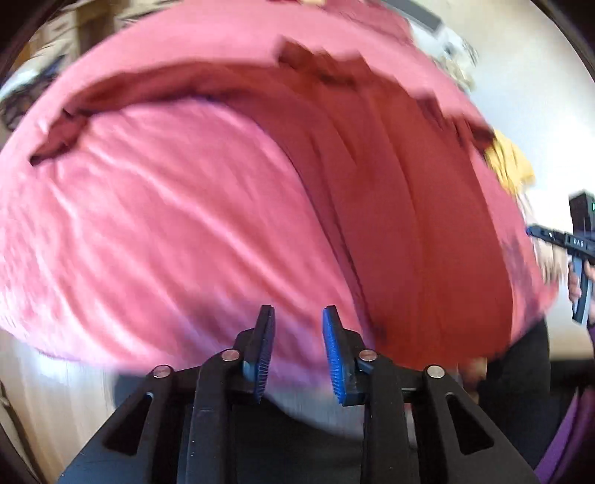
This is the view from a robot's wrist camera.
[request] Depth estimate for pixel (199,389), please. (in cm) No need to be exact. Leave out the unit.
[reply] 6
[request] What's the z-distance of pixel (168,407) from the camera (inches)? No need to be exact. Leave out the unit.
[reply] 2
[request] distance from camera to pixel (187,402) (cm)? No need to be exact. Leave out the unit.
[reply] 6
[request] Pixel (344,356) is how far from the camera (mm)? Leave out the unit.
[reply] 77
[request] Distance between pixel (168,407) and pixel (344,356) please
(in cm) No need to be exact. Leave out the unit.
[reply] 6
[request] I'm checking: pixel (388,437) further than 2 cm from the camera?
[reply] Yes.
